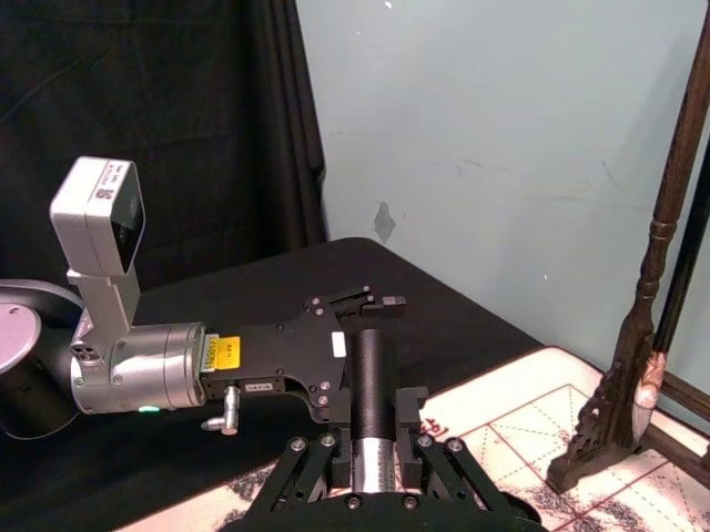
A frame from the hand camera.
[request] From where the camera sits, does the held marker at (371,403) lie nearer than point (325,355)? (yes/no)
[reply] yes
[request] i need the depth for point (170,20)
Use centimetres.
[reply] 73.1 centimetres from the camera.
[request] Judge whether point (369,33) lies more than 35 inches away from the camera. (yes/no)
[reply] no
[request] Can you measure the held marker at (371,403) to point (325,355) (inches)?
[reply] Roughly 5.3 inches in a straight line.
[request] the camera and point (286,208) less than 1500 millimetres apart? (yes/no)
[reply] yes
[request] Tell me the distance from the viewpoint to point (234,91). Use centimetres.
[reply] 83.3 centimetres, roughly.
